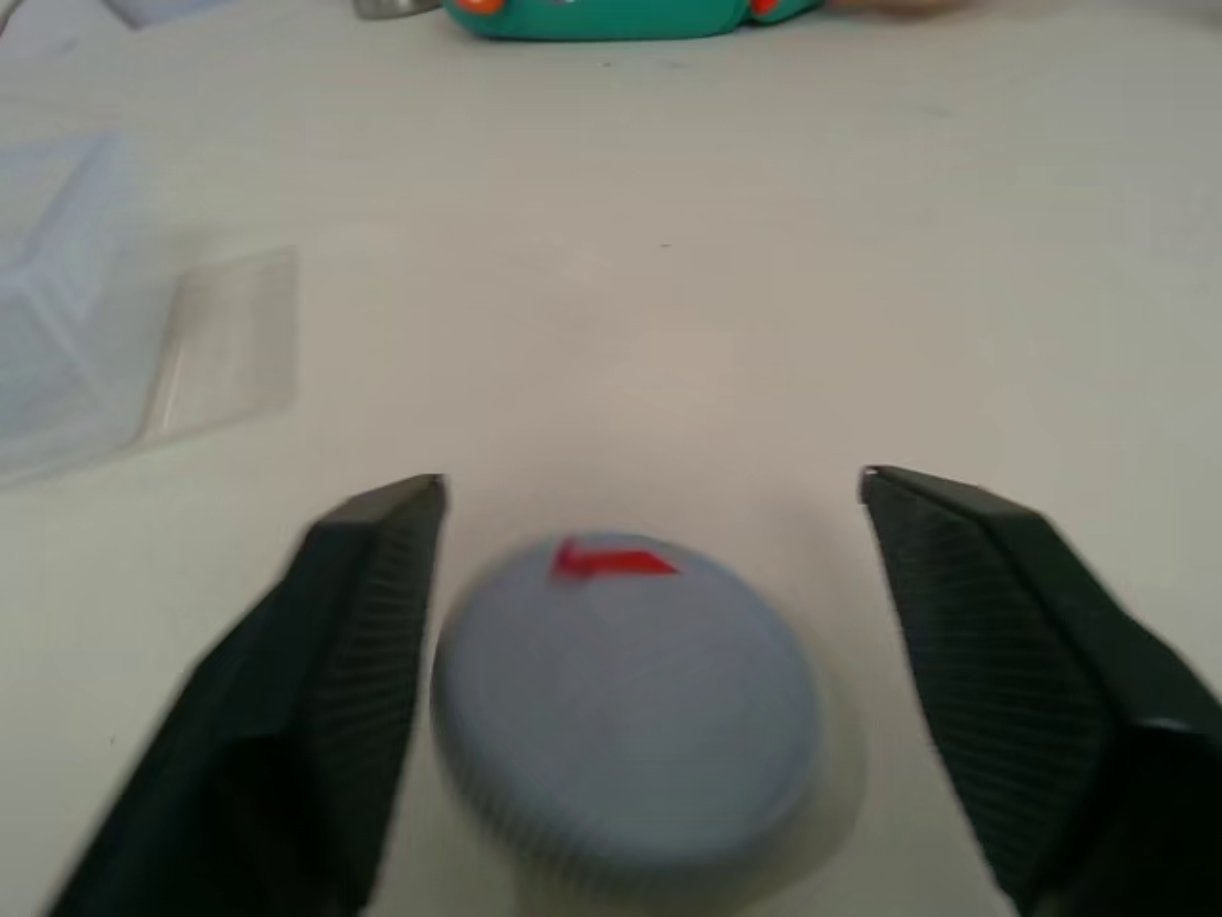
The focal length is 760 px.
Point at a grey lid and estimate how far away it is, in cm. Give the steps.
Position in the image: (627, 705)
Edges: (449, 619), (808, 789)
Apparent span = √((808 - 449)² + (789 - 619)²) = 397 px
Real span ≈ 4.5 cm
Depth = focal length · real span / apparent span = 760 · 4.5 / 397 = 8.6 cm
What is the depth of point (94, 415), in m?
0.18
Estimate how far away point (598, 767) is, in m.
0.07
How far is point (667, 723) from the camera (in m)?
0.08
